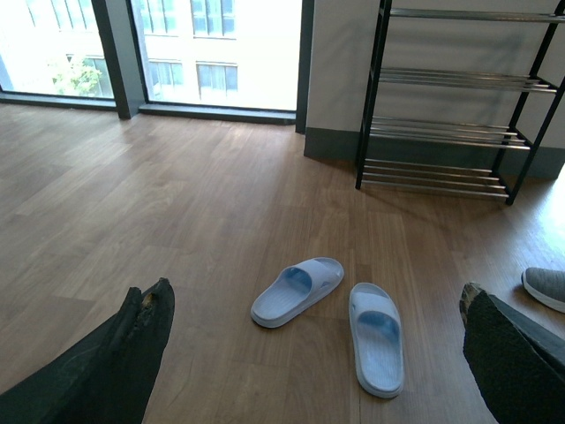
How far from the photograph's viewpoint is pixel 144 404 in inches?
3.32

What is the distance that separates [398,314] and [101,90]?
219.4 cm

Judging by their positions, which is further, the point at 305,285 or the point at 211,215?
the point at 211,215

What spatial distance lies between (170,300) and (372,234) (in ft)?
2.959

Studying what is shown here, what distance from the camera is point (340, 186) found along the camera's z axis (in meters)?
1.195

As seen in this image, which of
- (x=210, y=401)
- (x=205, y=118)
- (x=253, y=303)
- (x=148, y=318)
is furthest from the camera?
(x=205, y=118)

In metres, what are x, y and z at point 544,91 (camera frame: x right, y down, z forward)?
(0.790, -0.378, 1.052)

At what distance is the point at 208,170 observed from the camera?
1.292m

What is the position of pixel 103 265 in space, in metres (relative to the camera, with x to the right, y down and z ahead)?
(-0.429, 0.116, 0.842)

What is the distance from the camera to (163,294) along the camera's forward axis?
0.300ft

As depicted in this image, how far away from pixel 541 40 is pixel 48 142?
187.6cm

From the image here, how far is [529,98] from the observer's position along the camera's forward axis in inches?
46.59

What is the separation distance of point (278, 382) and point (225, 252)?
1.201ft

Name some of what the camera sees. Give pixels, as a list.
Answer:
- shoe rack (450,132)

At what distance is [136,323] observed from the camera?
0.079 meters

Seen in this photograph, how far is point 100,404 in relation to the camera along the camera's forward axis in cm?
6.6

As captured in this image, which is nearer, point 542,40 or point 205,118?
point 542,40

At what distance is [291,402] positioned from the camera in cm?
58.1
